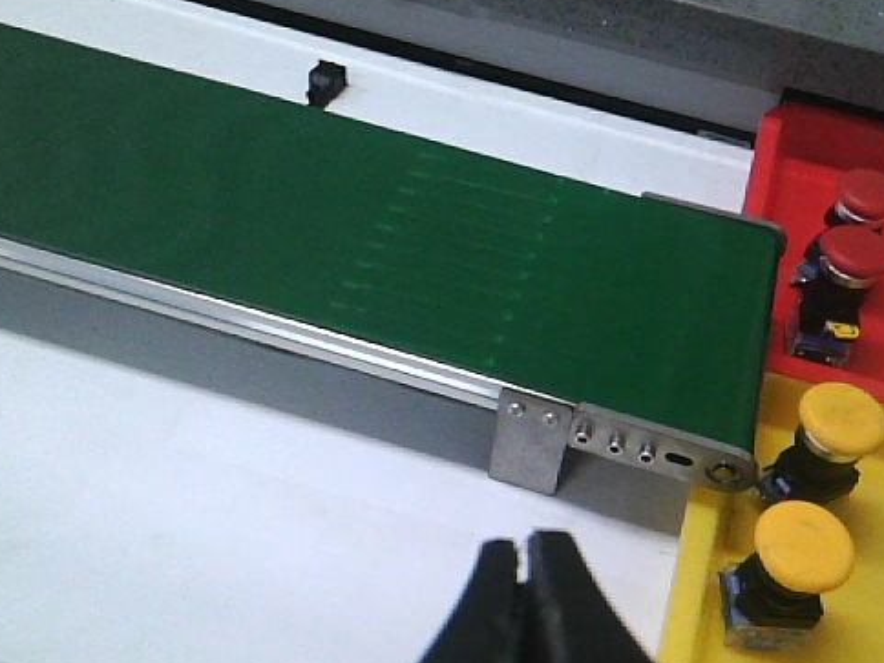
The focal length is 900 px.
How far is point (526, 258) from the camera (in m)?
0.439
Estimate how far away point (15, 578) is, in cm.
38.1
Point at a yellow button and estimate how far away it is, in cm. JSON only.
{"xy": [802, 541], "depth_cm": 34.3}
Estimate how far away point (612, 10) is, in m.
0.586
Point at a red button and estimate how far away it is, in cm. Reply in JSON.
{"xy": [853, 249], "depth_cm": 45.8}
